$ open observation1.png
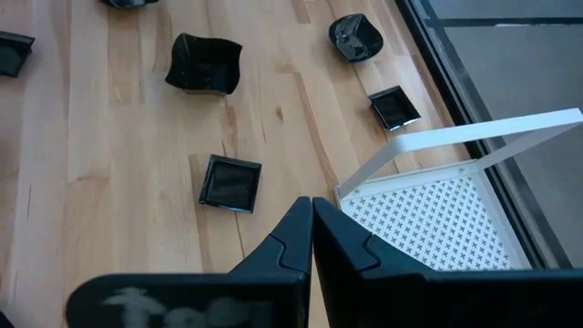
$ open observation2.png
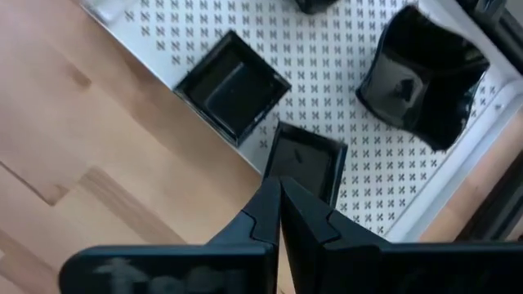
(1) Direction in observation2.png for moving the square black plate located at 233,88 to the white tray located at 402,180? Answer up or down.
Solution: down
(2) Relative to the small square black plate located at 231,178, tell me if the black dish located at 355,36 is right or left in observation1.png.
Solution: right
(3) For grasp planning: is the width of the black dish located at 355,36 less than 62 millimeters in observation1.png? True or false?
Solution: false
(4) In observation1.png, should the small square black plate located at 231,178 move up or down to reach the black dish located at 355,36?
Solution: up
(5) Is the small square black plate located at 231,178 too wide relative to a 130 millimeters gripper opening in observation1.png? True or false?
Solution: false
